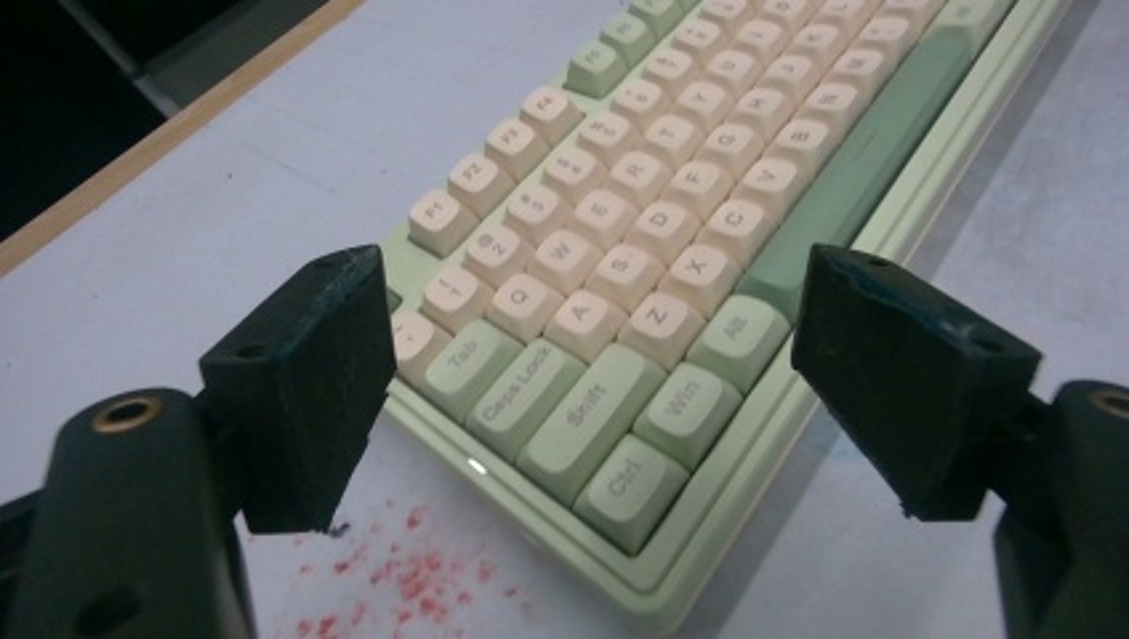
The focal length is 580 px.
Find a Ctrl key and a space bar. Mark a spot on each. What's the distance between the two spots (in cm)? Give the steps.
Ctrl key: pixel (632, 488), depth ≈ 12.8 cm
Space bar: pixel (829, 216), depth ≈ 15.6 cm
Offset across the image ≈ 8.6 cm
Depth offset = 15.6 - 12.8 = 2.8 cm
Distance = √(offset across the image² + depth offset²) = √(8.6² + 2.8²) = 9.0 cm
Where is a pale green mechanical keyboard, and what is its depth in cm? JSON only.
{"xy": [754, 126], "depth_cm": 18.4}
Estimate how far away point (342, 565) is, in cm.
16.7
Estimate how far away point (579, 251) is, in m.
0.170
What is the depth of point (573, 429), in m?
0.138
